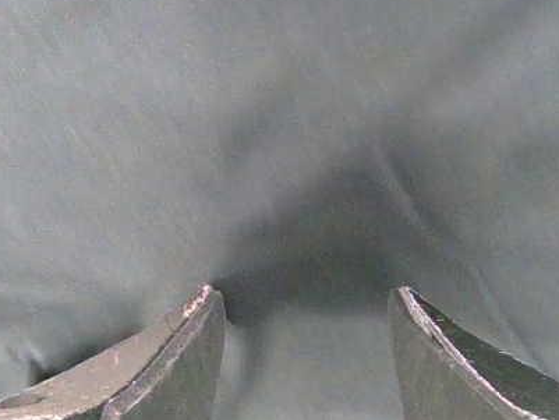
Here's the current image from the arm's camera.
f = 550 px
* **d(point (554, 9), point (488, 274)) (centimetres):** 7
* **viewer distance to point (162, 331) (centimetres):** 11
* **distance between point (66, 193) and point (162, 331) (centimetres):** 8
* **point (554, 9) camera depth (centimetres):** 13
* **depth to point (488, 274) (centimetres):** 15
* **point (195, 363) depth estimate (centimetres):** 11
* **point (66, 193) depth estimate (centimetres):** 17
* **depth to point (474, 364) (centimetres):** 9
